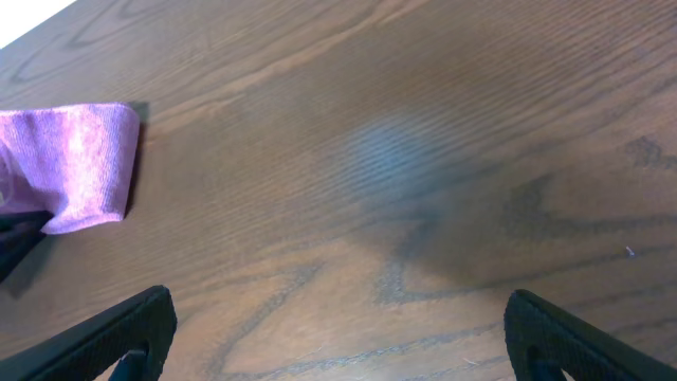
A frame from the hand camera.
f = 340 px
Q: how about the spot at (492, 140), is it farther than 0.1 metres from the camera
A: Yes
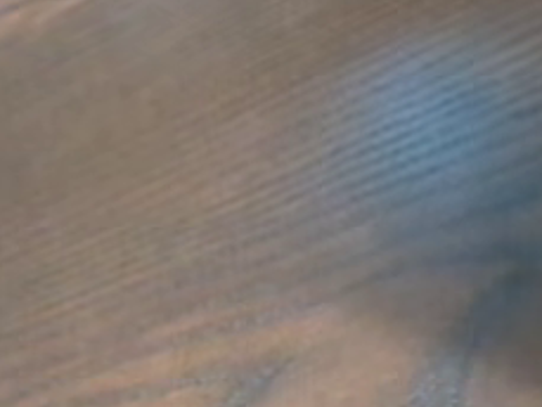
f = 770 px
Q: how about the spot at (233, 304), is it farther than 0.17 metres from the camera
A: Yes
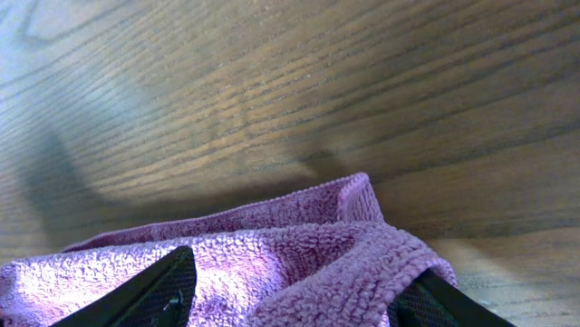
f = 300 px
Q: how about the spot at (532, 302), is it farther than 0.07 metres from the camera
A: Yes
